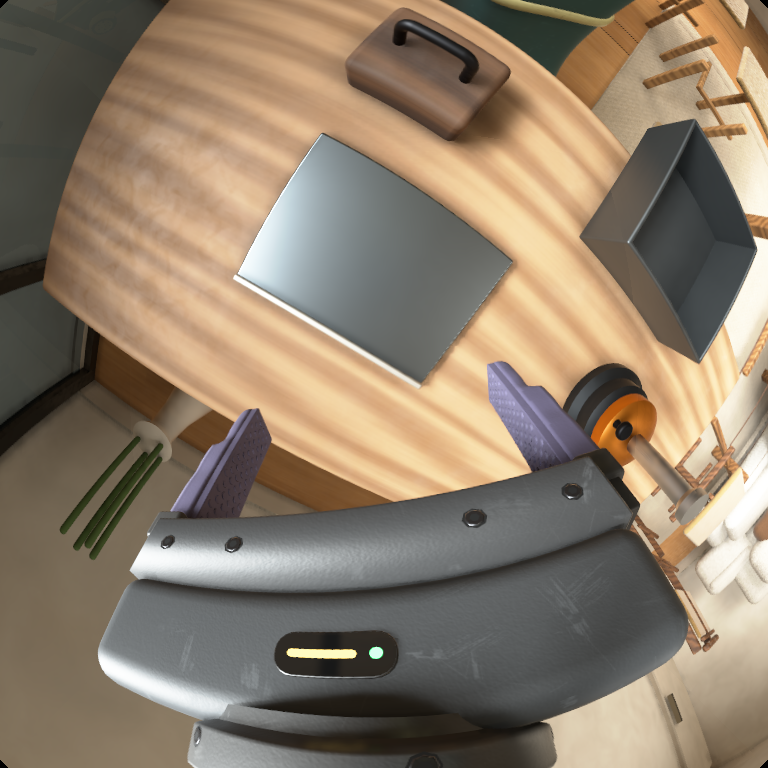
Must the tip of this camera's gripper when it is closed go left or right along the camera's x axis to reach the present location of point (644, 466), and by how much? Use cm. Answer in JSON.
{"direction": "right", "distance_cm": 31.7}

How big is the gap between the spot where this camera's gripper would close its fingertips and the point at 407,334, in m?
0.201

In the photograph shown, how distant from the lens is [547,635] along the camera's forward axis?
0.031m

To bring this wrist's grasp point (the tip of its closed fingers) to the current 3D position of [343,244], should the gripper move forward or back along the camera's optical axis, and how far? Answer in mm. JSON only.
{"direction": "forward", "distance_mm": 146}

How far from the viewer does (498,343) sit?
0.359m

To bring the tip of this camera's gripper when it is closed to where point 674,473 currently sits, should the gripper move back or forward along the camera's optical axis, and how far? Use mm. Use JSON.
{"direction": "forward", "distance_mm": 95}

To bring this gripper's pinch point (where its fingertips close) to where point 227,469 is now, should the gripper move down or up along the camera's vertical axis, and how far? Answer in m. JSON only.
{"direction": "down", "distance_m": 0.023}

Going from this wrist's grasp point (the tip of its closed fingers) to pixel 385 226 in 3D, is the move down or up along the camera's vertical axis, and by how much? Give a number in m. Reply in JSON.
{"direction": "up", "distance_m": 0.164}

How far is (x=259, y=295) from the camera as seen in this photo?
328 millimetres

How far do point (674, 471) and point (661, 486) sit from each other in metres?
0.023

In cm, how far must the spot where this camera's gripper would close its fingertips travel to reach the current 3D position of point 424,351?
20.9

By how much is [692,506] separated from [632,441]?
126mm

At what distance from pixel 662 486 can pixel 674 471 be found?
0.022 meters

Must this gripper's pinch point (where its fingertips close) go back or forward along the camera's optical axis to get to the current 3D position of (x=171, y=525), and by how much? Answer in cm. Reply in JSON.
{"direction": "back", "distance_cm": 8.7}

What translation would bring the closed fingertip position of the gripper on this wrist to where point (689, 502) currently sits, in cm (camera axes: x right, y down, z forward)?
(31.4, 11.0, 5.5)

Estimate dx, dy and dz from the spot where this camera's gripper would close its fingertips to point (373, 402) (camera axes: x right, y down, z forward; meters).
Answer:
(-0.007, 0.013, 0.236)

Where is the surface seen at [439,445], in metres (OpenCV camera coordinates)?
(0.073, 0.081, 0.419)

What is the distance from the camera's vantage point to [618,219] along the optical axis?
243 mm

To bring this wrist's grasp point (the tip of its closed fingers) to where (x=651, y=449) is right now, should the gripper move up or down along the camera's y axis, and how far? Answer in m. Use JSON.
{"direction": "down", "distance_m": 0.069}

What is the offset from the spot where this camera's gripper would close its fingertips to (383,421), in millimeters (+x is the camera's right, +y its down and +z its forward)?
(5, 37, 248)
